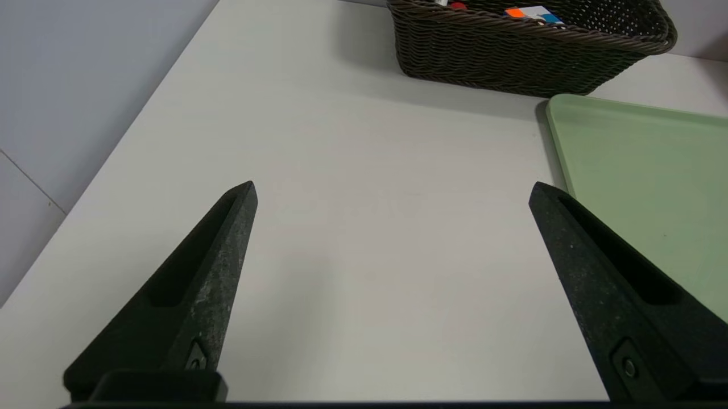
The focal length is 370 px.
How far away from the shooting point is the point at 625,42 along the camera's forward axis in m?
0.342

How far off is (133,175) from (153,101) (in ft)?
0.320

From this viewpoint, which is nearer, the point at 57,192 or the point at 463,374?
the point at 463,374

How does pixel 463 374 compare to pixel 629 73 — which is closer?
pixel 463 374

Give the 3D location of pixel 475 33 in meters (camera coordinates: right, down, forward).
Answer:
(0.112, -0.164, 0.356)

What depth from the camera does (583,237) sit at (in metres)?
0.092

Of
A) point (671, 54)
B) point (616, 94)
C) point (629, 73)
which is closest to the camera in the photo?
point (616, 94)

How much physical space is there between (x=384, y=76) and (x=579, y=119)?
0.230m

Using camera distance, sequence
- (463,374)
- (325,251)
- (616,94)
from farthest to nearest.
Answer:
1. (616,94)
2. (325,251)
3. (463,374)

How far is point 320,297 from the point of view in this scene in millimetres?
271

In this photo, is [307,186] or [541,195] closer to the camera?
[541,195]

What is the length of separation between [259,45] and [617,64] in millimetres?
398

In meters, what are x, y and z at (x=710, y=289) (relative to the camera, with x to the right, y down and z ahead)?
(0.293, 0.073, 0.304)

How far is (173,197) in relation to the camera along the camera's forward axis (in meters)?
0.308

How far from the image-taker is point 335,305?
0.269m

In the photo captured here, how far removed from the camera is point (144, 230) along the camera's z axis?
28.8 cm

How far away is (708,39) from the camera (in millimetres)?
520

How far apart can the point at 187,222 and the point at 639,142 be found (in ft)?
1.549

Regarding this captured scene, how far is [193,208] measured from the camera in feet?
0.998

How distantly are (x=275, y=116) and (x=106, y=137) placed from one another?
0.157 meters

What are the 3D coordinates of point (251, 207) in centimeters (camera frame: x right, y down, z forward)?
(-3.5, 0.2, 11.7)

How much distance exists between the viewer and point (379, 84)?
425mm

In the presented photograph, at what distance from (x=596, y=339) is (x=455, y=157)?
0.295 m
